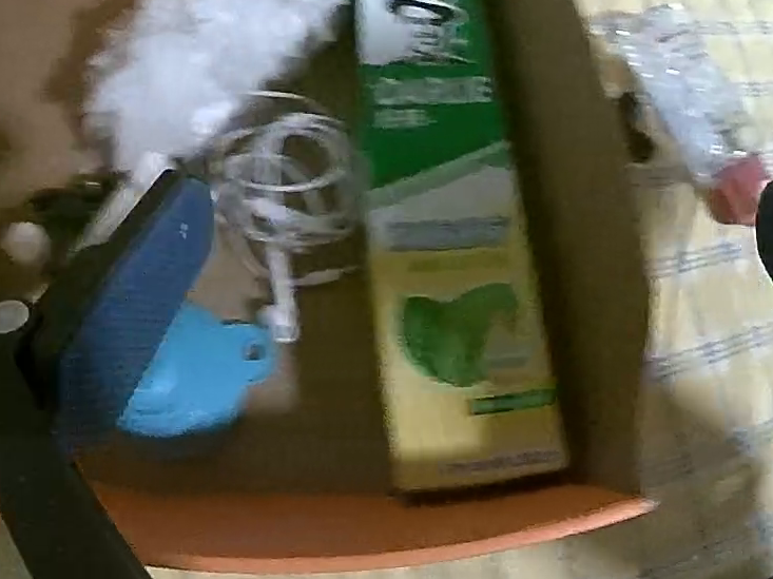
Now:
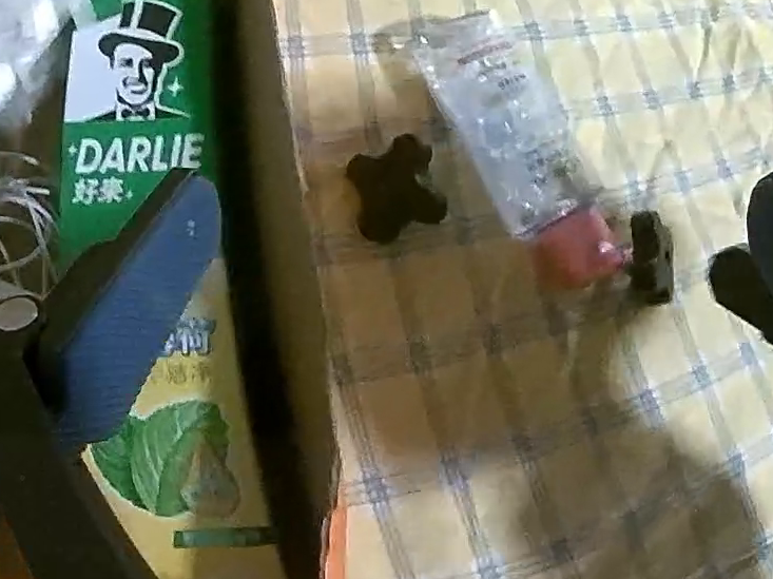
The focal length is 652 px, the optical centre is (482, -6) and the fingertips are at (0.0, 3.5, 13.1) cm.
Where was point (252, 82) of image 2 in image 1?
[534, 37]
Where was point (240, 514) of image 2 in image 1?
[531, 379]
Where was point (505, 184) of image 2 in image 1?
[693, 136]
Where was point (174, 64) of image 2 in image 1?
[457, 24]
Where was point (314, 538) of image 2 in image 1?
[589, 398]
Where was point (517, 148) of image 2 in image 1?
[701, 109]
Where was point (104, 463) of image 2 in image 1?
[410, 345]
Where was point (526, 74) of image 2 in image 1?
[704, 54]
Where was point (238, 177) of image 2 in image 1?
[519, 113]
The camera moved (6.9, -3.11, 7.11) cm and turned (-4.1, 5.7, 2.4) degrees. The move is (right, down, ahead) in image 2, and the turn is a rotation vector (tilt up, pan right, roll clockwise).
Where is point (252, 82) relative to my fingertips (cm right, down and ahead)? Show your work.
Match in image 1: (534, 37)
Lens distortion: small
Without the rotation = (534, 37) rotated by (4.1, -5.7, -2.4) degrees = (470, -11)
Shift in x = 470 − 252 = 218 px
Pixels from centre = 470 − 482 = -12 px
Depth = (focal length × move right − pixels from centre × move ahead) ÷ shift = (652 × 6.9 − (-12) × 7.11) ÷ 218 = (4498.8 − (-85.32)) ÷ 218 = 4584.12 ÷ 218 = 21.0 cm
Right of the camera ≈ -7.8 cm
Down from the camera ≈ 3.0 cm
From the fingertips = (right, down, depth) − fingertips = (-7.8, 3.0, 21.0) − (0.0, 3.5, 13.1) = (-7.8, -0.5, 7.9) cm
Between the fingers? no
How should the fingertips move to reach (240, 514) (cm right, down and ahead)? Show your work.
Match in image 1: (531, 379)
Lens distortion: too large to triangulate
Estimated depth ≈ 13.0 cm
Right of the camera ≈ -6.8 cm
Down from the camera ≈ 14.6 cm
From the fingertips = (right, down, depth) − fingertips = (-6.8, 14.6, 13.0) − (0.0, 3.5, 13.1) = (-6.8, 11.1, -0.1) cm
Between the fingers? no
